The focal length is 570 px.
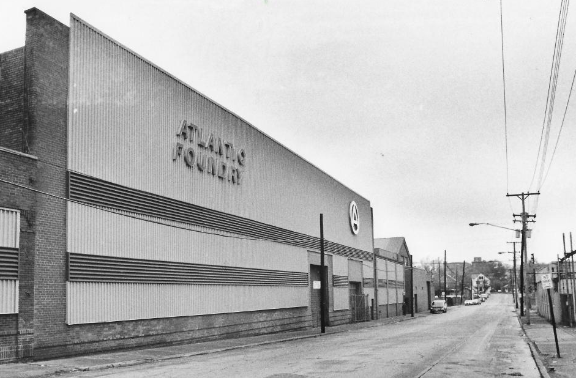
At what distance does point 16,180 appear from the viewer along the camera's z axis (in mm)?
16433

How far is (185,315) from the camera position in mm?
23880

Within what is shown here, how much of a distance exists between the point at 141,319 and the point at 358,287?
106ft

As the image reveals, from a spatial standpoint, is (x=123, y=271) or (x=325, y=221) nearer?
(x=123, y=271)

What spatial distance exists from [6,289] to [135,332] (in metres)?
5.88

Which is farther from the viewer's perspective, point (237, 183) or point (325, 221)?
point (325, 221)

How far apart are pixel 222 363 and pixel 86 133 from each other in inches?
350

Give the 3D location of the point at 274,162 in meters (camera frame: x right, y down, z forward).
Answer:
(-0.82, -1.61, 34.47)

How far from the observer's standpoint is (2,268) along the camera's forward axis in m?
15.8

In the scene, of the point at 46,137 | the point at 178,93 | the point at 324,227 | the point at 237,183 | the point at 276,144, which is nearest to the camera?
the point at 46,137

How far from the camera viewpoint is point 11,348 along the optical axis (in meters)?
15.7

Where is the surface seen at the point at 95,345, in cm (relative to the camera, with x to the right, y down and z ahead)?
(-633, 515, 1869)

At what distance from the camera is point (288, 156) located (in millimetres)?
37069

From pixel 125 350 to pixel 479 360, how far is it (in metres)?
11.9

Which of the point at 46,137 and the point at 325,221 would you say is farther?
the point at 325,221

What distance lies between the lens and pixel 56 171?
17.8 metres

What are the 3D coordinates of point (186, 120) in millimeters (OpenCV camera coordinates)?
(-4453, -2991, 24918)

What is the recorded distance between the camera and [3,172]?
16073mm

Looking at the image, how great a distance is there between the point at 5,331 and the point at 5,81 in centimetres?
806

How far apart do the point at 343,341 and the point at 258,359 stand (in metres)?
9.52

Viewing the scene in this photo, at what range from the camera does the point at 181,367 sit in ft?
51.0

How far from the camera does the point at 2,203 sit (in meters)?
15.9

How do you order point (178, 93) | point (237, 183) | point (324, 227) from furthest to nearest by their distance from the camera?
point (324, 227) > point (237, 183) > point (178, 93)
